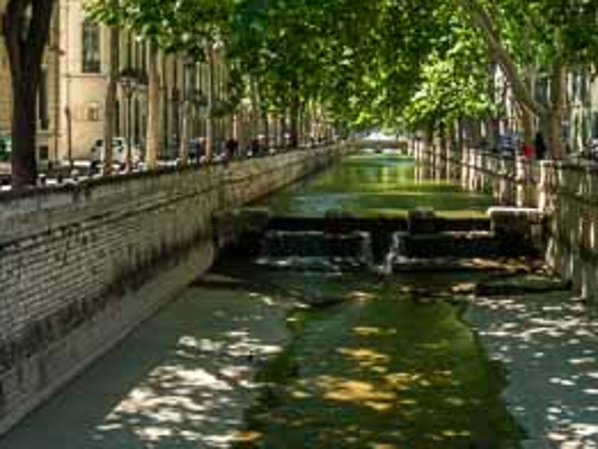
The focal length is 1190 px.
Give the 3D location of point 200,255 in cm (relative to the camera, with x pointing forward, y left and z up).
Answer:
(2516, 203, -63)

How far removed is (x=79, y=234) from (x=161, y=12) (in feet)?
10.0

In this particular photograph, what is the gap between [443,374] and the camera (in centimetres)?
1481

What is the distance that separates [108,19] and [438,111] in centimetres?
3300

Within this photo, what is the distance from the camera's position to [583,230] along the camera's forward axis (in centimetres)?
2172

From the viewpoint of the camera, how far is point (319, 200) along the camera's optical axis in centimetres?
4435

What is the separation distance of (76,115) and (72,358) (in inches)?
1839

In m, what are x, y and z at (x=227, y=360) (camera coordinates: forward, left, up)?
(15.80, 0.91, -1.77)

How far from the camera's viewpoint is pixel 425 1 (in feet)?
88.1

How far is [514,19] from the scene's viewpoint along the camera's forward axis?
31.3 m

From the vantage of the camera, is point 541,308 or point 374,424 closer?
point 374,424

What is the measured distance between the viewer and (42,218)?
13.7 metres

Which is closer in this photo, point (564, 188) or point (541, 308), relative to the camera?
point (541, 308)

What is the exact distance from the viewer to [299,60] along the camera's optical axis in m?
20.0

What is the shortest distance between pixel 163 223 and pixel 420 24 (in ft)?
30.5

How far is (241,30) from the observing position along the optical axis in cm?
1053

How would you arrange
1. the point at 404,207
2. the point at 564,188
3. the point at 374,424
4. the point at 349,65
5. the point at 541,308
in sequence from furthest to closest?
the point at 404,207
the point at 349,65
the point at 564,188
the point at 541,308
the point at 374,424

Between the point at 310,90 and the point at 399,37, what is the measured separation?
5.53 metres

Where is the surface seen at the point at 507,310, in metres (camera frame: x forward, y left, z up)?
(19.87, -3.50, -1.44)

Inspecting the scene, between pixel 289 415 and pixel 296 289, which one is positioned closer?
pixel 289 415

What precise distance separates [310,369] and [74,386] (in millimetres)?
2949

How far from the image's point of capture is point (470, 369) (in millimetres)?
15052

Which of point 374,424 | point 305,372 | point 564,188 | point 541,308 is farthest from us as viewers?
point 564,188
